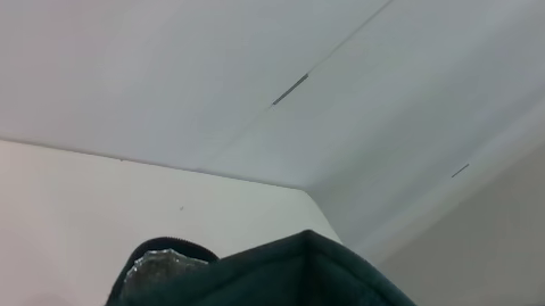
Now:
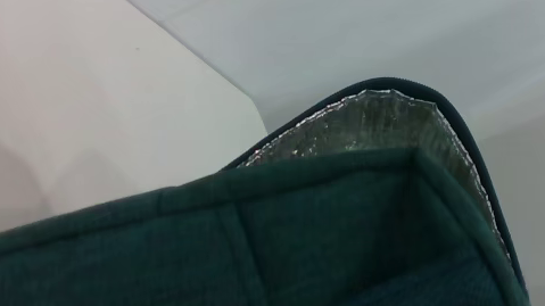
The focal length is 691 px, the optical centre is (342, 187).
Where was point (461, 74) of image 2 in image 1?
[500, 101]
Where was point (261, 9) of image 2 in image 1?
[283, 127]
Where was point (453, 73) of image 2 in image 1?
[491, 103]
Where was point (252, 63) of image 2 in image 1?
[292, 165]
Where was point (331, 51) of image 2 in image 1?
[362, 131]
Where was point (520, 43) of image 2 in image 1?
out of view
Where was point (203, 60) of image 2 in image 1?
[247, 179]
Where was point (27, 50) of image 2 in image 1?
[82, 269]
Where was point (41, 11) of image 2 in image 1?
[88, 225]
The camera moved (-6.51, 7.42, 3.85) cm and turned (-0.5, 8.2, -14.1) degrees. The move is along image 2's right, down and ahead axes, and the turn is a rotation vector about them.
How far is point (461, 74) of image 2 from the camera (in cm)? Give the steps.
Same point in image 1: (500, 101)
Lens distortion: small
With the camera's turn undone = (500, 101) rotated by (0.5, -8.2, 14.1) degrees = (416, 125)
Shift in y = 125 - 74 = 51 px
Pixels from centre = 125 - 187 = -62 px
Depth = (focal length * move down - pixels from centre * move ahead) / shift = (691 * 7.42 - (-62) * 3.85) / 51 = (5127.22 - (-238.7)) / 51 = 5365.92 / 51 = 105.2 cm
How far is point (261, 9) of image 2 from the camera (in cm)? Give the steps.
Same point in image 1: (283, 127)
Lens distortion: small
With the camera's turn undone = (283, 127) rotated by (0.5, -8.2, 14.1) degrees = (200, 94)
Shift in y = 94 - 9 = 85 px
Pixels from centre = 94 - 187 = -93 px
Depth = (focal length * move down - pixels from centre * move ahead) / shift = (691 * 7.42 - (-93) * 3.85) / 85 = (5127.22 - (-358.05)) / 85 = 5485.27 / 85 = 64.5 cm
